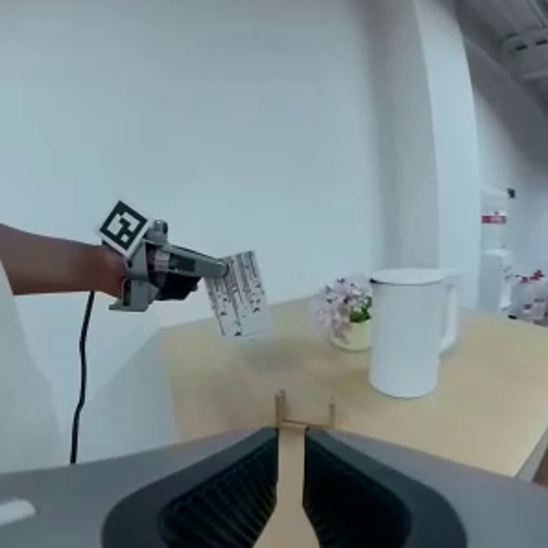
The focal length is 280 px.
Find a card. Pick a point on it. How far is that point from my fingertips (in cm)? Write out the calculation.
Where the fingertips would meet: at (273, 423), depth: about 10.7 cm
Card: at (238, 294), depth: about 42.8 cm
Ahead = object depth - fingertip depth = 42.8 - 10.7 = 32.1 cm
Right of the fingertips: about -7.4 cm
Down from the fingertips: about -5.0 cm
Straight-line distance = sqrt(ahead^2 + right^2 + down^2) = sqrt(32.1^2 + (-7.4)^2 + (-5.0)^2) = 33.3 cm
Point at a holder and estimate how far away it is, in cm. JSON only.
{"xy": [297, 423], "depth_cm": 43.6}
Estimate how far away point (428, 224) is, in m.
1.335
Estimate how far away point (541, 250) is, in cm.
274.1
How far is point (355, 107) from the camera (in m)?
1.242
